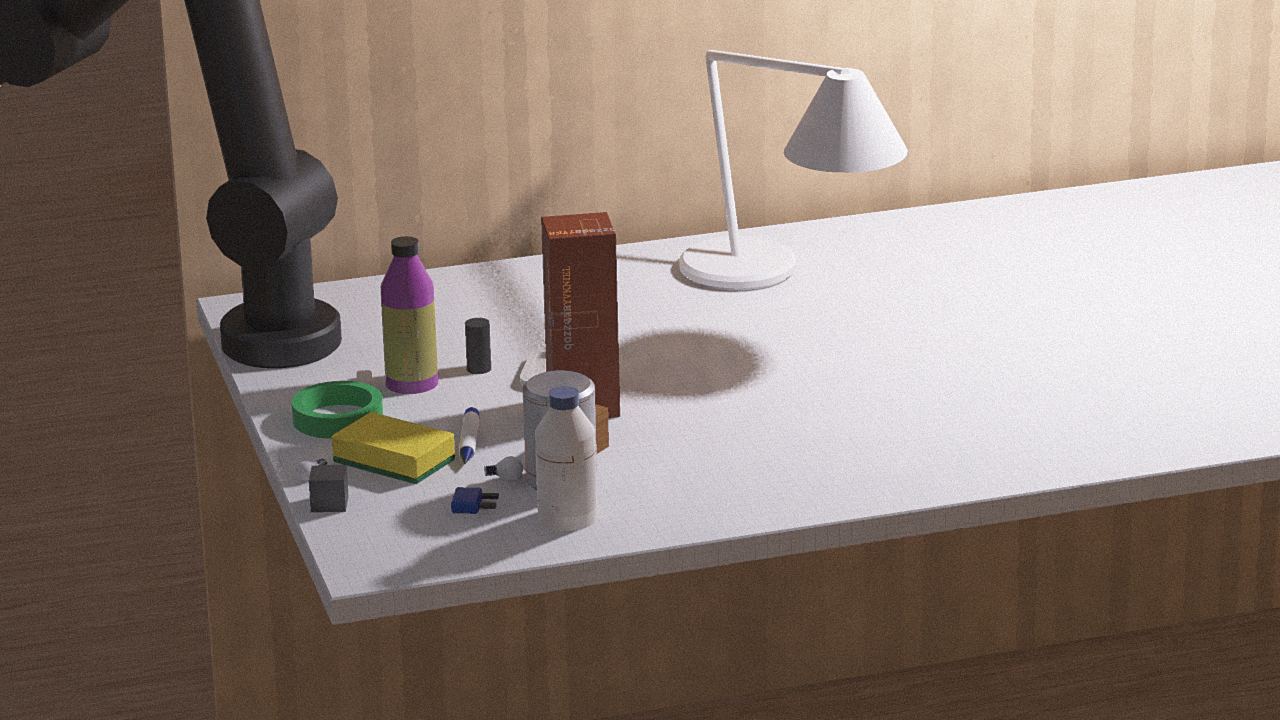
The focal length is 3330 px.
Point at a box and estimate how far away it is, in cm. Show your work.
Pixel: (582, 301)
Edges: (544, 317), (617, 314)
Apparent span = sqrt((617 - 544)^2 + (317 - 314)^2) = 73 px
True span: about 7.8 cm
Depth = focal length * true span / apparent span = 3330 * 7.8 / 73 = 355.8 cm
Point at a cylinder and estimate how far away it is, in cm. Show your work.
Pixel: (478, 345)
Edges: (476, 318), (479, 373)
Apparent span = sqrt((479 - 476)^2 + (373 - 318)^2) = 55 px
True span: about 6.3 cm
Depth = focal length * true span / apparent span = 3330 * 6.3 / 55 = 381.4 cm
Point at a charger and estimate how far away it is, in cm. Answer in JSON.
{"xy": [471, 500], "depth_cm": 338.3}
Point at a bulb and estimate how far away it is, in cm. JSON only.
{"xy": [505, 468], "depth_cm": 343.9}
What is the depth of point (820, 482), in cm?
343.6
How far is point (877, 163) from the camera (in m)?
3.631
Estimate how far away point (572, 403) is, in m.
3.308
